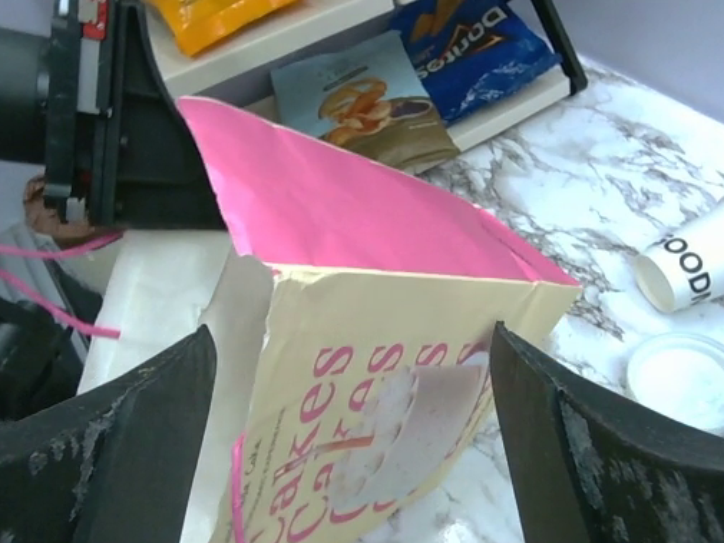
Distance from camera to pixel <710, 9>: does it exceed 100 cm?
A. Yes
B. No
B. No
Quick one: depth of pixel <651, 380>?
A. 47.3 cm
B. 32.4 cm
A. 47.3 cm
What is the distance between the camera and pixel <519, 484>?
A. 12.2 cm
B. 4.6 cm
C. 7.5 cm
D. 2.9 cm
A. 12.2 cm
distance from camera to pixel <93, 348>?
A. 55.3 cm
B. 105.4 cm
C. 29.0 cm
C. 29.0 cm
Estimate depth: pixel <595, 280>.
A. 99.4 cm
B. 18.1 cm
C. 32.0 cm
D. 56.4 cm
D. 56.4 cm
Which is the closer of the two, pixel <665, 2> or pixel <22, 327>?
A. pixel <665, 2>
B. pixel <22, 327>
B. pixel <22, 327>
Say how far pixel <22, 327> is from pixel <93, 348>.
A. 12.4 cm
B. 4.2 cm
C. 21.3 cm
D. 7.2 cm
C. 21.3 cm
